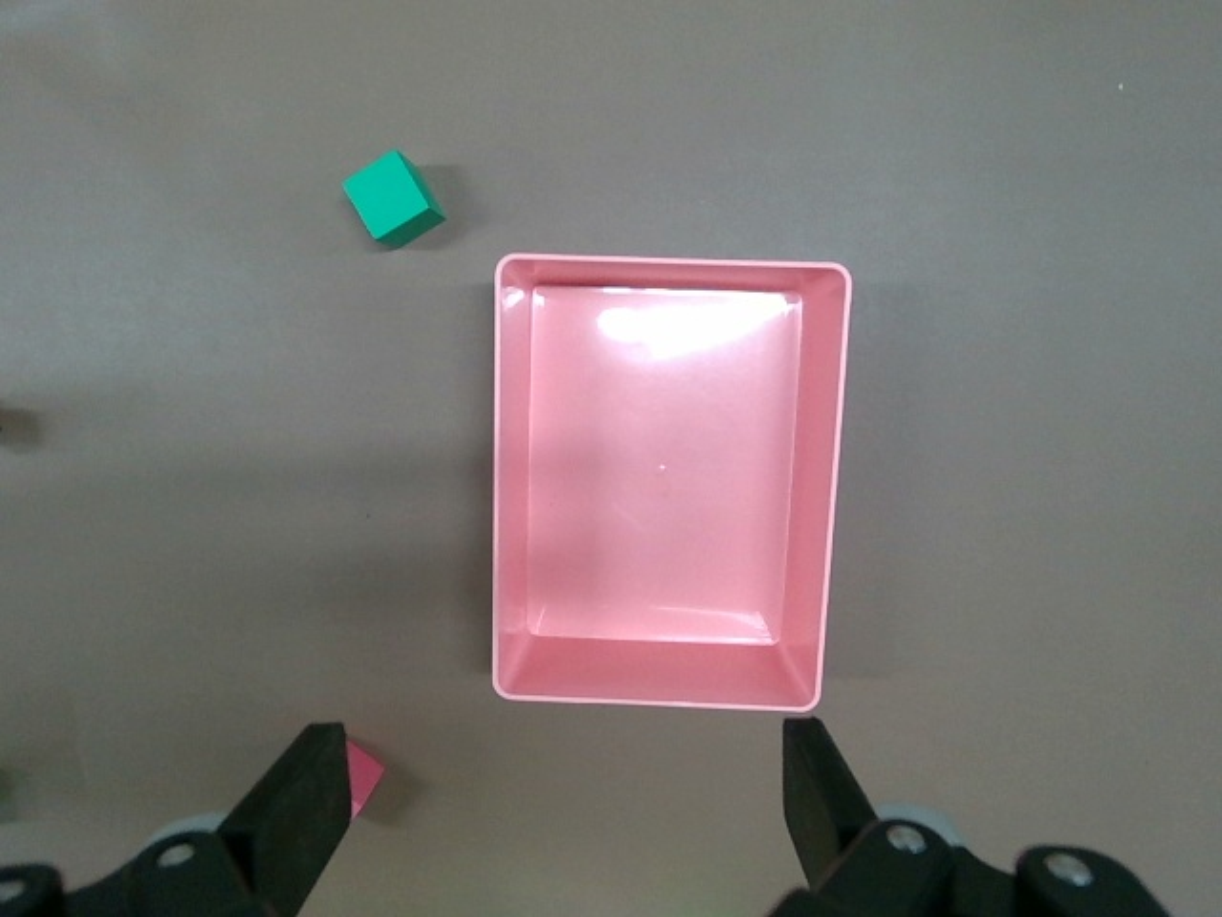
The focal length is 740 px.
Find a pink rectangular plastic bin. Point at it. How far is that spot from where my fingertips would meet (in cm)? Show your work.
Where the fingertips would meet: pixel (566, 730), depth ≈ 16.4 cm
Pink rectangular plastic bin: pixel (673, 390), depth ≈ 60.7 cm
Forward = object depth − fingertip depth = 60.7 − 16.4 = 44.3 cm
Right of the fingertips ≈ 5.8 cm
Down from the fingertips ≈ -11.8 cm
Straight-line distance = √(forward² + right² + down²) = √(44.3² + 5.8² + (-11.8)²) = 46.2 cm
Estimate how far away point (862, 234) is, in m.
0.581
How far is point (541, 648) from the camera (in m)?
0.623
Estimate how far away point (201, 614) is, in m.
0.653
